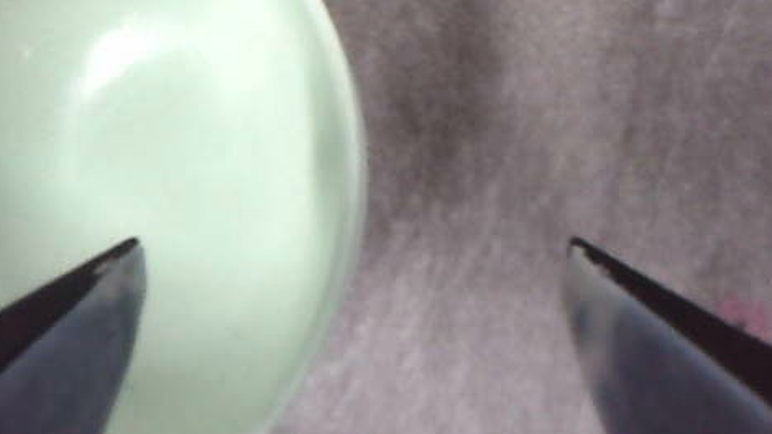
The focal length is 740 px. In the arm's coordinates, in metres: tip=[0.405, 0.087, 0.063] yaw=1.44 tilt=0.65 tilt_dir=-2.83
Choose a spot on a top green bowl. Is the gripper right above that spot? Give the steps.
Top green bowl: at (82, 55)
Going straight down, the gripper lands at: (355, 257)
Gap right in the image ≈ -0.088 m
Gap up in the image ≈ 0.054 m
Image right, in the arm's axes = (cos(yaw), sin(yaw)) = (cos(1.44), sin(1.44)) = (0.130, 0.991)
Image up, in the arm's axes = (-sin(yaw), cos(yaw)) = (-0.991, 0.130)
Move = gap right · image right + gap up · image up = -0.088 · (0.130, 0.991) + 0.054 · (-0.991, 0.130) = (-0.065, -0.080) m
Goal = tip + move = (0.405, 0.087) + (-0.065, -0.080) = (0.340, 0.007) m
Length of the move = √((-0.065)² + (-0.080)²) = 0.103 m
Lined up (within 0.02 m)? 0.103 ≥ 0.02, so no
